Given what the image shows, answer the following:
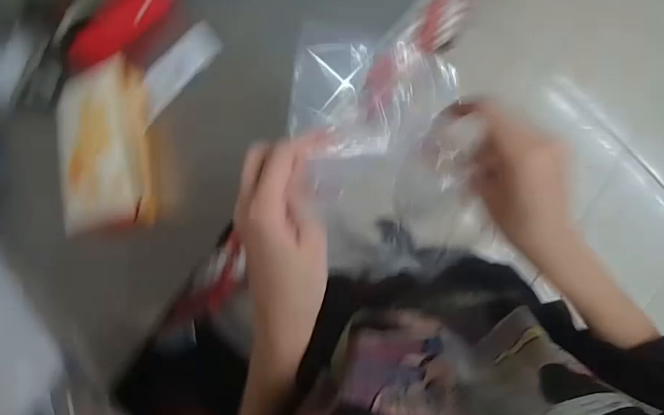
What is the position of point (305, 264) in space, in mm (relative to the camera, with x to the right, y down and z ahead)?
(-17, 35, 281)

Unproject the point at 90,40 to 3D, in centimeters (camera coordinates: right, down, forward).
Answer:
(-33.0, -22.0, 52.0)

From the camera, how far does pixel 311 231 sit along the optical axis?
0.938 ft

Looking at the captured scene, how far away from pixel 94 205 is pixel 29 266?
19.6 centimetres

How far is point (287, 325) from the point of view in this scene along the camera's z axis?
0.936 ft

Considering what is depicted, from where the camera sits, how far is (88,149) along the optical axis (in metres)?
0.483

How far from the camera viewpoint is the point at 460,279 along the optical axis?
453 mm

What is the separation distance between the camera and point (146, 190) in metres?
0.508

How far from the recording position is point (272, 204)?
275 mm

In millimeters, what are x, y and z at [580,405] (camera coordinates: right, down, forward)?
(129, 107, 198)

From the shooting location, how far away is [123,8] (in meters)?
0.515

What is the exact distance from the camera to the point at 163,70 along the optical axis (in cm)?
54.4

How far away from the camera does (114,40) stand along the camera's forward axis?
0.543 meters
